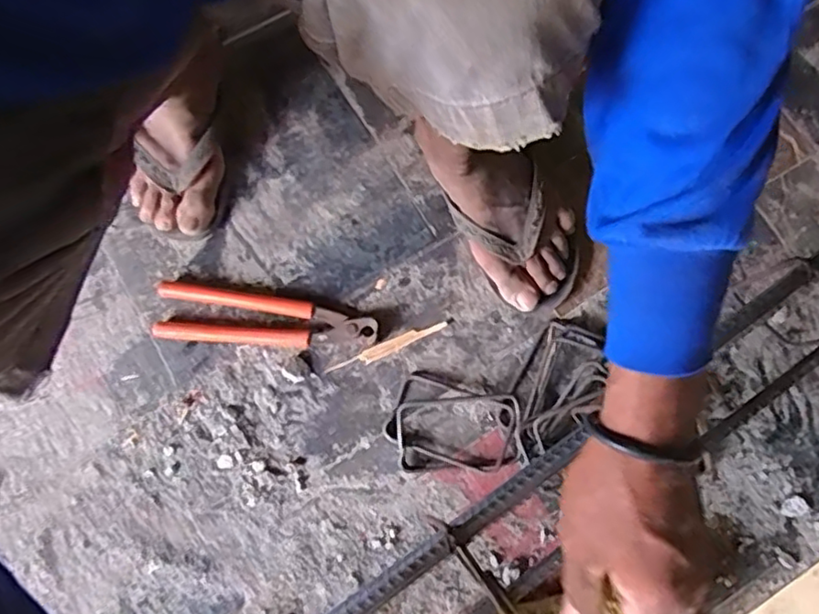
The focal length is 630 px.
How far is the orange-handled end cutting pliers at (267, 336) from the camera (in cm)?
63.0
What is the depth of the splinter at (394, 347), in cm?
63.8
